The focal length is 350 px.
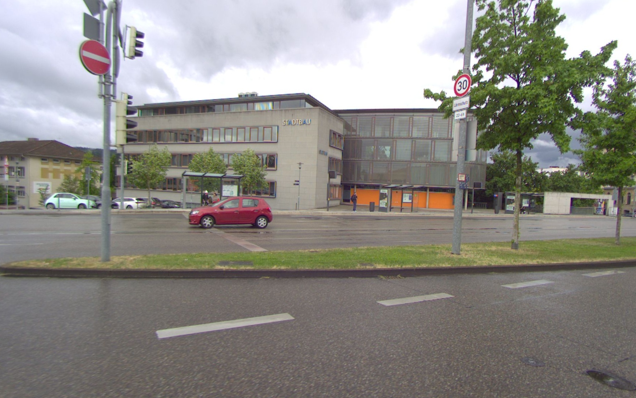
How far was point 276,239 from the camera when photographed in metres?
12.4

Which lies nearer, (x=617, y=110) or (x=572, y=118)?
(x=572, y=118)

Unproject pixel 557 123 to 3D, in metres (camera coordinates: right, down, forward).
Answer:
(6.38, -1.92, 9.44)

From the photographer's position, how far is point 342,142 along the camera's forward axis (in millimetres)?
53411

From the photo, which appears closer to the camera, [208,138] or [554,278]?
[554,278]

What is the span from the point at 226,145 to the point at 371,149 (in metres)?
21.0

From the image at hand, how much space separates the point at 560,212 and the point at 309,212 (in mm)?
36964

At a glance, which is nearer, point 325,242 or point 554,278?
point 554,278

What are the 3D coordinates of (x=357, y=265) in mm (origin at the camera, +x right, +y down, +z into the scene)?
(838, 1352, 7424)

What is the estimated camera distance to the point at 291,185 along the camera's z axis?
42167 millimetres

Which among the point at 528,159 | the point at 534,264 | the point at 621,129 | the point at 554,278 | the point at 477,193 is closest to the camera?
the point at 554,278

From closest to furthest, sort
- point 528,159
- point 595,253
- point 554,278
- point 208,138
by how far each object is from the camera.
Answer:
point 554,278, point 595,253, point 208,138, point 528,159

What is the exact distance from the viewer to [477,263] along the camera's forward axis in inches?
321

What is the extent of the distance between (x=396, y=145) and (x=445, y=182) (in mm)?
8640

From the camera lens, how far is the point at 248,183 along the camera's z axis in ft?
121

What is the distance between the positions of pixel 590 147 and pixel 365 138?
39.1 meters

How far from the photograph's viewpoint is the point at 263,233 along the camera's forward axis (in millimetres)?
14478

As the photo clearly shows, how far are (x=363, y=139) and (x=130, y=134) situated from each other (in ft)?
155

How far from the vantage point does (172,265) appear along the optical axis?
6.83 meters

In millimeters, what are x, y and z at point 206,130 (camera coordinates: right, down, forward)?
(-14769, -8659, 46983)

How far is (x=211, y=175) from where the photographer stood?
35.2 m

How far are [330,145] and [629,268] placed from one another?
123ft

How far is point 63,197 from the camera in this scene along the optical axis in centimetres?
2973
